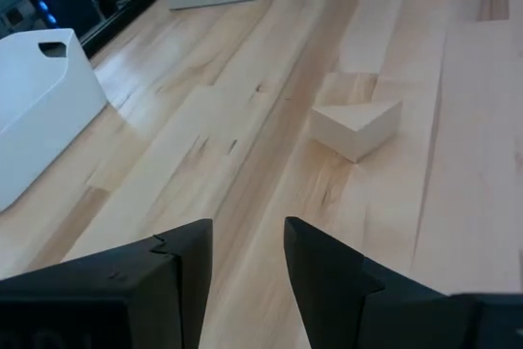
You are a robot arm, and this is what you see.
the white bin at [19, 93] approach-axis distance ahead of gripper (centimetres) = 31.5
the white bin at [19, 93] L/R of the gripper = left
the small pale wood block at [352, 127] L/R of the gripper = right
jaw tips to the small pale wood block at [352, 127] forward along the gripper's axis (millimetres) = 101
